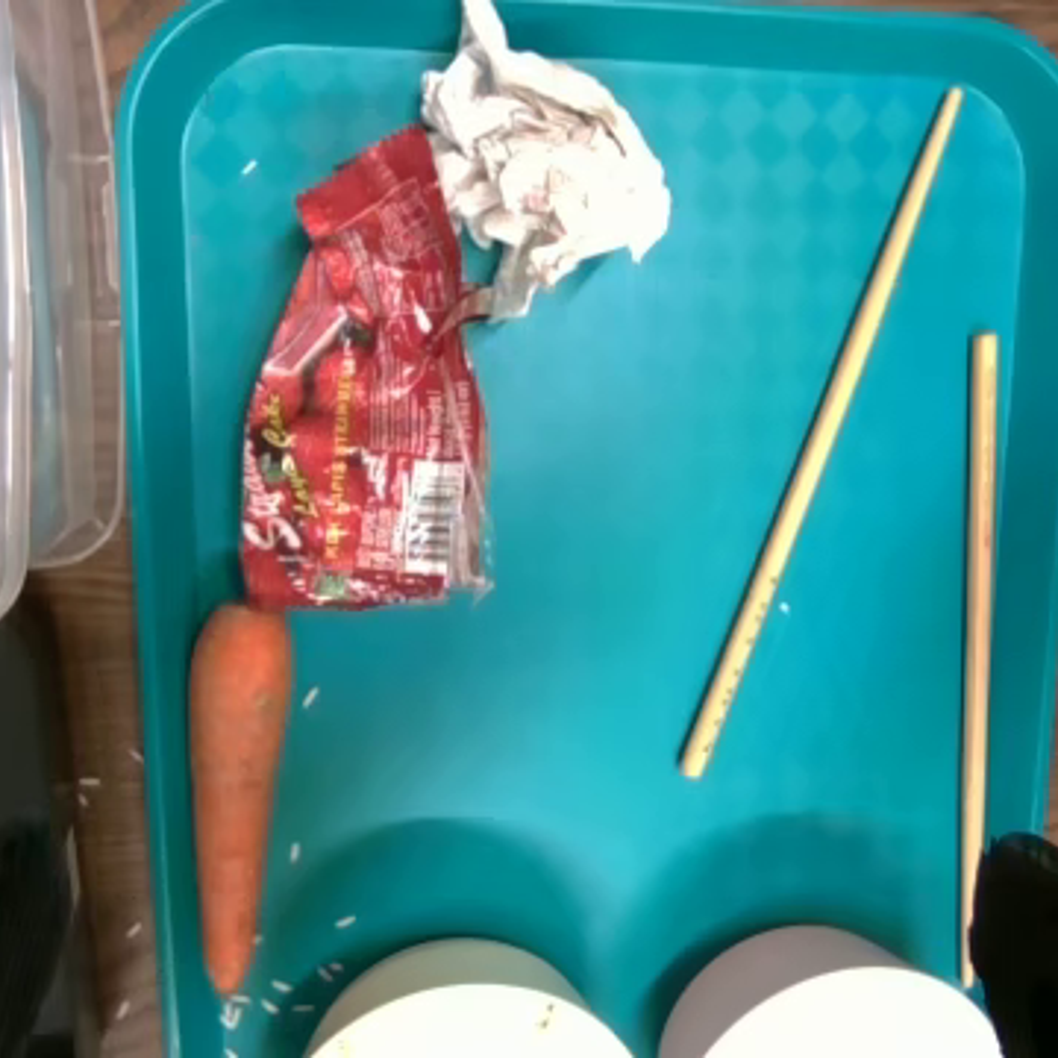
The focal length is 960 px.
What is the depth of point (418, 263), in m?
0.27
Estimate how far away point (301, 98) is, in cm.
28.2
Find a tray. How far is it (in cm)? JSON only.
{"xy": [871, 733], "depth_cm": 33.9}
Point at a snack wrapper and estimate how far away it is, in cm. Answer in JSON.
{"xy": [365, 412], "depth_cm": 27.8}
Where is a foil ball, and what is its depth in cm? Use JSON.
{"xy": [536, 163], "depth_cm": 24.8}
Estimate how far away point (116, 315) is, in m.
0.28
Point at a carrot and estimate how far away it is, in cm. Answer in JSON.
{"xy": [239, 780], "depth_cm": 28.7}
